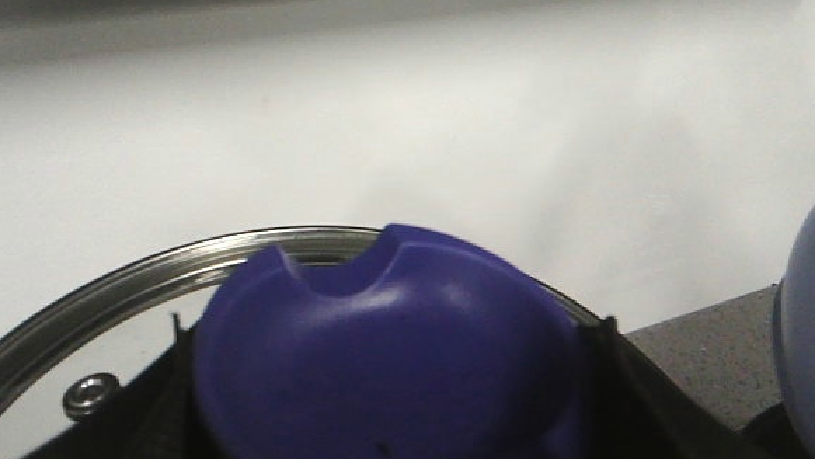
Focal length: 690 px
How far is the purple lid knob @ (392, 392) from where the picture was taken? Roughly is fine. ~0.10 metres.
